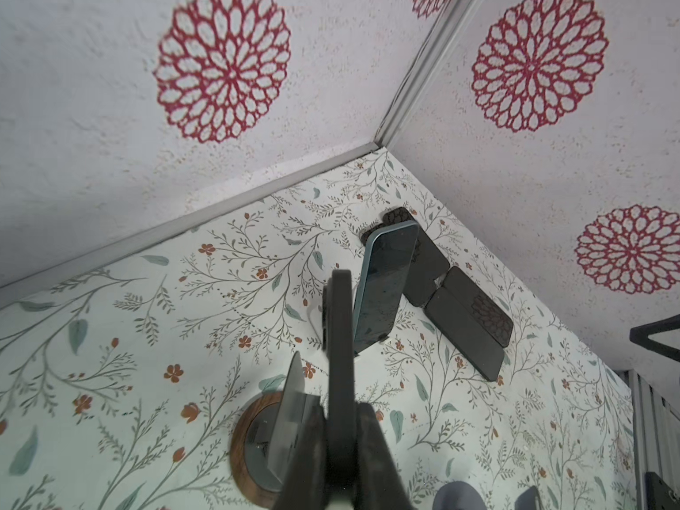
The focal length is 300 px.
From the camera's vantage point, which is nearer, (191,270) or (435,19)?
(191,270)

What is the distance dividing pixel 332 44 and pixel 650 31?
0.48 metres

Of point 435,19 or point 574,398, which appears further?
point 435,19

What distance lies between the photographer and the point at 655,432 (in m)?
0.56

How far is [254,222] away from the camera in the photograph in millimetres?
442

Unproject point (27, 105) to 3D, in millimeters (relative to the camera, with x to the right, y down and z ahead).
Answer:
(-237, -106, 225)

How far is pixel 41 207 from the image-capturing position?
0.28 m

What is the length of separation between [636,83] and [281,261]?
0.62 meters

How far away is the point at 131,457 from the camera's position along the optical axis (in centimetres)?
25.8

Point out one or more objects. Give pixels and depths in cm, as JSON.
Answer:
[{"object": "phone", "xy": [385, 287], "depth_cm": 31.7}]

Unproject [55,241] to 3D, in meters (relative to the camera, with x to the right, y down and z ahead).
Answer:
(-0.299, -0.013, 0.315)

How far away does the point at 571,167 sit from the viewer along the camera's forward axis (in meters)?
0.56

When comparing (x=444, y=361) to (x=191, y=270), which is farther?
(x=444, y=361)

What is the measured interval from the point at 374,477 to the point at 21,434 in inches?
12.89

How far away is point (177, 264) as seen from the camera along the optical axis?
0.36 metres

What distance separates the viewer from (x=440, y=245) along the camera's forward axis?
0.60 meters

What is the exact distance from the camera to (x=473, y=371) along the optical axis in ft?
1.50

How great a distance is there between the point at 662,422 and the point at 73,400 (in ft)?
3.08
